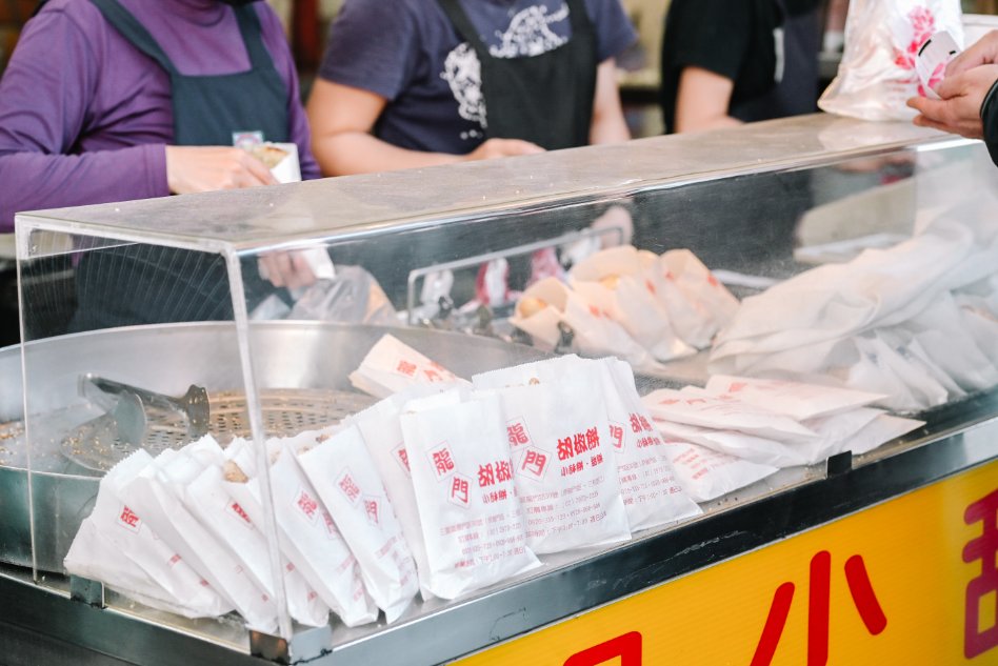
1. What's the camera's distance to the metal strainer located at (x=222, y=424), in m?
1.913 meters, roughly.
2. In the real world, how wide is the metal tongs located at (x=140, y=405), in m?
Somewhere near 0.060 meters.
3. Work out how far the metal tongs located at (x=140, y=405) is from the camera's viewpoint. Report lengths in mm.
Looks like 1957 millimeters.
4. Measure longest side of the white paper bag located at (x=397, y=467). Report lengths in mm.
I'd guess 203 millimeters.
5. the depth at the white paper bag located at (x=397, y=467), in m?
It's 1.820 meters away.
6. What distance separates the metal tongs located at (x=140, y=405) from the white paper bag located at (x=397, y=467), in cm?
Looks like 32.0 centimeters.
